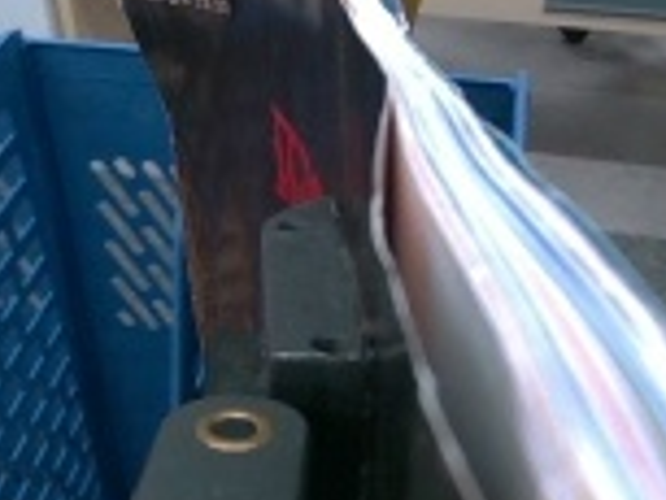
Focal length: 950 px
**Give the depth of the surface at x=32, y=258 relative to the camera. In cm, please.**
The range from the camera to the surface at x=32, y=258 is 34.4 cm.

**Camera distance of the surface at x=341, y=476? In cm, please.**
From the lens, the surface at x=341, y=476 is about 8.8 cm away.

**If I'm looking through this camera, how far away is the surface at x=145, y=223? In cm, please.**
From the viewpoint of this photo, the surface at x=145, y=223 is 35.5 cm away.

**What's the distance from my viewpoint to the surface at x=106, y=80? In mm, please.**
The surface at x=106, y=80 is at a depth of 313 mm.

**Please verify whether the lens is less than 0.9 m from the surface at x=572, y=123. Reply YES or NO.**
NO

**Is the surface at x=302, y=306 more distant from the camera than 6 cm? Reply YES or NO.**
YES

